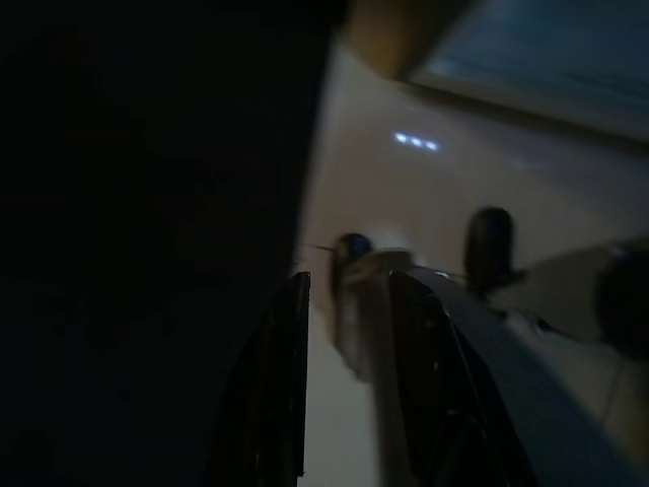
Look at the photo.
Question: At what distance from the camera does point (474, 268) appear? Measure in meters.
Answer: 0.635 meters

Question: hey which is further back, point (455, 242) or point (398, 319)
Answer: point (455, 242)

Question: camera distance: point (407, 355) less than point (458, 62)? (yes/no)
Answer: yes

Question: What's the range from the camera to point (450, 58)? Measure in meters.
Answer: 0.521 meters

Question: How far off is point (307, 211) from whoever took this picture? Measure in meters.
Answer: 0.626 meters

